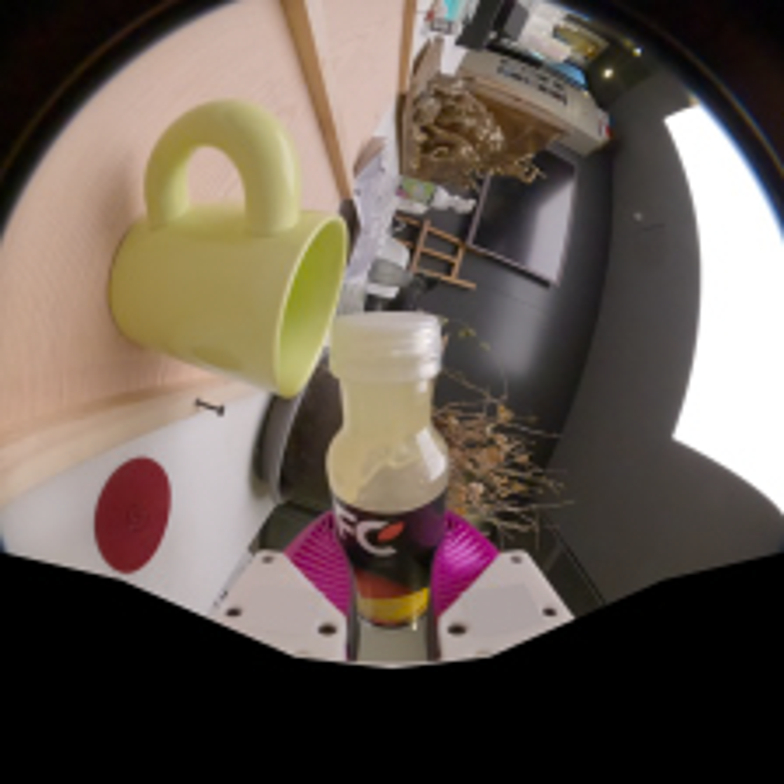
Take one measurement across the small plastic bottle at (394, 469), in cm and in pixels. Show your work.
Physical span ≈ 3.8 cm
Opposite edges: (330, 469), (446, 469)
Span in the image = 446 - 330 = 116 px
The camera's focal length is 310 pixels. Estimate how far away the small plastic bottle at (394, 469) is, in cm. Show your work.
Distance from the camera = focal length * physical span / span in the image = 310 * 3.8 / 116 = 10.2 cm
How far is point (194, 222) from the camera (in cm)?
8.3
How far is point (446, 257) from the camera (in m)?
2.333
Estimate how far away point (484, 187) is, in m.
2.146
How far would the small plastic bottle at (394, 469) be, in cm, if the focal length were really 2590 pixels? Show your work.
Distance from the camera = focal length * physical span / span in the image = 2590 * 3.8 / 116 = 84.8 cm
